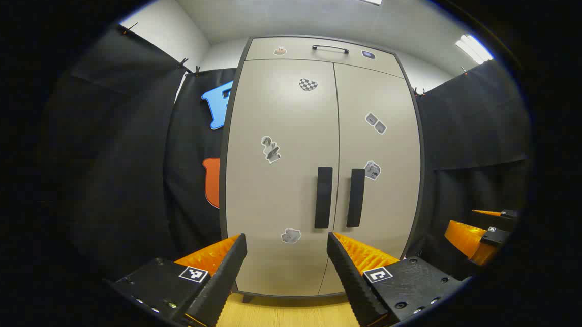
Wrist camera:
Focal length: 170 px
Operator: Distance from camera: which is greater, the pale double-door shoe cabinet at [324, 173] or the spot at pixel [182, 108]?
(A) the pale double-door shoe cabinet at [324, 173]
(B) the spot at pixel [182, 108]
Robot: (B) the spot at pixel [182, 108]
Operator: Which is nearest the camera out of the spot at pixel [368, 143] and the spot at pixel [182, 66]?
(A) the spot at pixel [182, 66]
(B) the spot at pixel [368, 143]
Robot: (B) the spot at pixel [368, 143]
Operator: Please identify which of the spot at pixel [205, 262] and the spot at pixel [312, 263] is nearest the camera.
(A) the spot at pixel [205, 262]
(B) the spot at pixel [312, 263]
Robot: (A) the spot at pixel [205, 262]
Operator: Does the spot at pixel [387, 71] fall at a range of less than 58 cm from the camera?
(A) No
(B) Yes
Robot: (B) Yes
